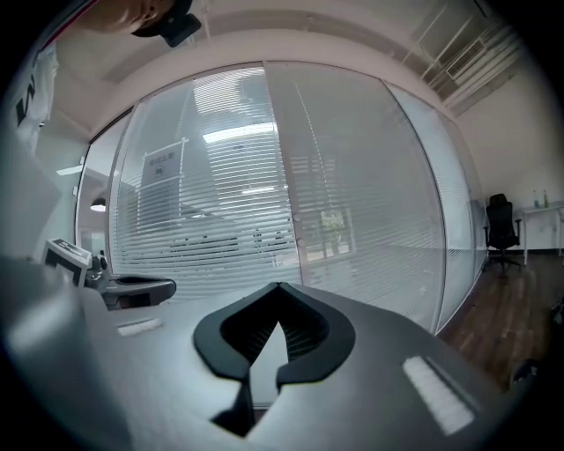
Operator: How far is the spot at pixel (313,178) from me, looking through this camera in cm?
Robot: 45.4 centimetres
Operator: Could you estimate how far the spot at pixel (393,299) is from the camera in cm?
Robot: 43.3 centimetres
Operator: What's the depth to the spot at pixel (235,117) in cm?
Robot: 45.2 centimetres
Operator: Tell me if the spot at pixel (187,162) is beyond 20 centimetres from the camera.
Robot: Yes
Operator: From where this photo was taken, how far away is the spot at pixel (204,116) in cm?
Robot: 44.4 centimetres
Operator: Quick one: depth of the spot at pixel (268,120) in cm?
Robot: 46.0 centimetres
